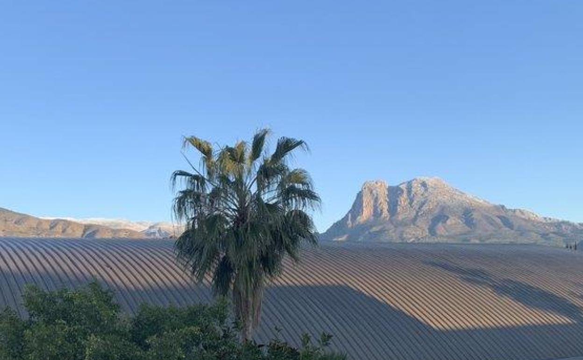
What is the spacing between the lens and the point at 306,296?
37531mm

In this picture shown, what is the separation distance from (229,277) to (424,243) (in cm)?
3956

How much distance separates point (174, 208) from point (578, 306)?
3432 cm

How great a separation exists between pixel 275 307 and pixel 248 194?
1324 cm

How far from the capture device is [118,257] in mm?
38125

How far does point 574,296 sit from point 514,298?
21.4ft

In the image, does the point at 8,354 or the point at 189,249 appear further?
the point at 189,249

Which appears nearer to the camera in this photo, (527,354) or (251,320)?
(251,320)

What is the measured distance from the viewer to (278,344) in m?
17.9

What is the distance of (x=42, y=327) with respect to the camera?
15.6 m

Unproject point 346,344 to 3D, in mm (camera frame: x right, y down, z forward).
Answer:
(2791, 8349, 33875)

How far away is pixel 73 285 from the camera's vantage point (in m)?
32.7

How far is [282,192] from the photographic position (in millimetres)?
23953

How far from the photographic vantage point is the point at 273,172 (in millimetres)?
23938

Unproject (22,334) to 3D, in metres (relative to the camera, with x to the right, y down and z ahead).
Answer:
(-6.76, 3.87, 16.72)

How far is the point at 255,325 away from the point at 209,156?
6290mm

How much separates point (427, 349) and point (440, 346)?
3.21 ft

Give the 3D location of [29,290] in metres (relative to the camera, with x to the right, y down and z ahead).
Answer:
(-7.00, 2.95, 17.81)

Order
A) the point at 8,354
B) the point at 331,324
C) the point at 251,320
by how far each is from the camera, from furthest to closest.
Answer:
the point at 331,324
the point at 251,320
the point at 8,354

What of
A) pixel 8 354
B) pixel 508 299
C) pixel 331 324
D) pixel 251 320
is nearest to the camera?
pixel 8 354

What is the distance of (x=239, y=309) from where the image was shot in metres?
23.9

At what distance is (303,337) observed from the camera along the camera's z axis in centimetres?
1627
